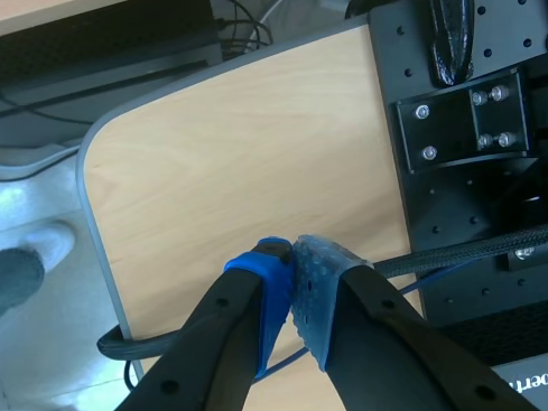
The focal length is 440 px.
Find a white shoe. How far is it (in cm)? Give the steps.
Location: (53, 241)
Edges: (39, 228), (65, 256)
Apparent span = √((65 - 39)² + (256 - 228)²) = 38 px
Real span ≈ 9.1 cm
Depth = focal length · real span / apparent span = 440 · 9.1 / 38 = 105.4 cm
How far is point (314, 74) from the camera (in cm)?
32.5
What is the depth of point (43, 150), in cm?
107.1
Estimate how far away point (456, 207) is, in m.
0.342
